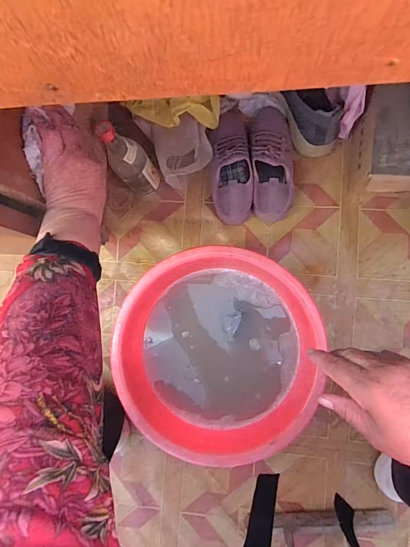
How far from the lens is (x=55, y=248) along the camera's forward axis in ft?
1.165

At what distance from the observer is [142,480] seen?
2.368 feet

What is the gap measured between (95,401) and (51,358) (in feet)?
0.209

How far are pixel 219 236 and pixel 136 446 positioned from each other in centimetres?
48.3

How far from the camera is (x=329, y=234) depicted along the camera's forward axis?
713 millimetres

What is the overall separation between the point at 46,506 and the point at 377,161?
0.669 meters

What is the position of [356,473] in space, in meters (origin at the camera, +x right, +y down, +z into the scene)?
(0.303, 0.398, 0.682)

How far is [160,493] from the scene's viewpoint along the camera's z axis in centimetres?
71.5

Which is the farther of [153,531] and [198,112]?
[153,531]

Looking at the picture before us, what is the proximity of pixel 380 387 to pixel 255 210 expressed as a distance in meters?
0.496

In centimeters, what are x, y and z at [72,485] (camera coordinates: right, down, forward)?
(-8.2, 13.2, 21.3)

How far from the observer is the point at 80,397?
266 millimetres

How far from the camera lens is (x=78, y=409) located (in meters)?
0.257

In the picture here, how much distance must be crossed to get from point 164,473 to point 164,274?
16.92 inches

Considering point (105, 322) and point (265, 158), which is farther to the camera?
point (105, 322)

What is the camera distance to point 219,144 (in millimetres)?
699

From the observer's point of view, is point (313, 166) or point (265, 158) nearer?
point (265, 158)

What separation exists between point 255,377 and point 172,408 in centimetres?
17.8

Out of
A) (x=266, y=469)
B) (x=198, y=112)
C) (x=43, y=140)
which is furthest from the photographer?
(x=266, y=469)

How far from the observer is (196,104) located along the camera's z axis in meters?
0.625

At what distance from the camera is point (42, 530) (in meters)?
0.185

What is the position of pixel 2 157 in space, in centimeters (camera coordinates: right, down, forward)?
(-21.0, -12.0, 35.5)

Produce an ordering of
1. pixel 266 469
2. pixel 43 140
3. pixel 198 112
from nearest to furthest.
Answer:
pixel 43 140 → pixel 198 112 → pixel 266 469
